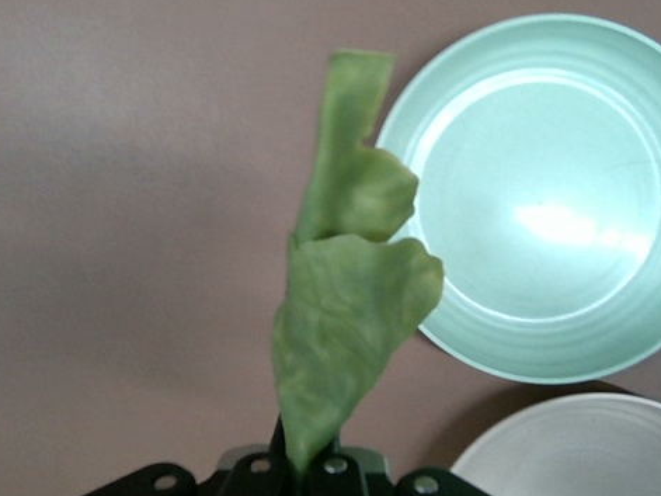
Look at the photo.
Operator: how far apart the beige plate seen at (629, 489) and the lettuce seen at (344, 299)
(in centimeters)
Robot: Roughly 29.5 cm in a straight line.
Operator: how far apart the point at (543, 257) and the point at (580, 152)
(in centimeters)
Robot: Roughly 6.4 cm in a straight line.
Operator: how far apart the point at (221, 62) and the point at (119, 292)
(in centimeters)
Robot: Roughly 15.1 cm in a straight line.
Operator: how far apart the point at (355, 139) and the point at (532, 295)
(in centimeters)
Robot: Roughly 22.2 cm in a straight line.
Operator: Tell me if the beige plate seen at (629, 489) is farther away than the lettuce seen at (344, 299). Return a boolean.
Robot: True
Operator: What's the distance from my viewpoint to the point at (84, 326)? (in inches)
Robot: Roughly 13.2 in from the viewpoint.
